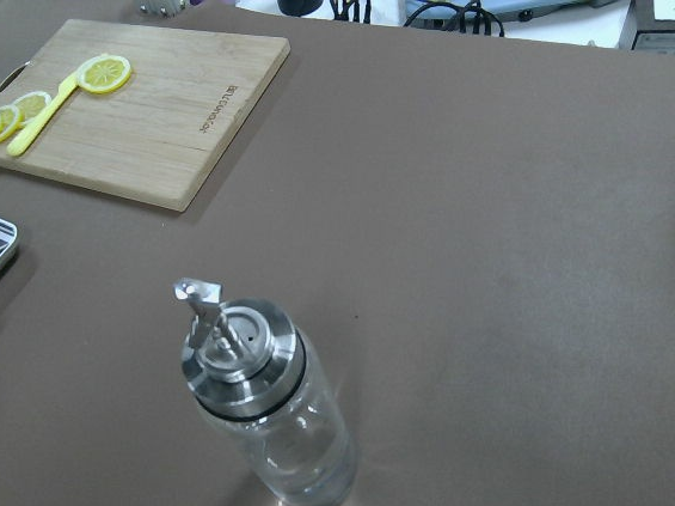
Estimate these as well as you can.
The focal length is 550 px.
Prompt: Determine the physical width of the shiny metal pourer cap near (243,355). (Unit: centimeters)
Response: about 5.0 cm

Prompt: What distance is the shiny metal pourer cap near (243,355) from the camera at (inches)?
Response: about 8.8 in

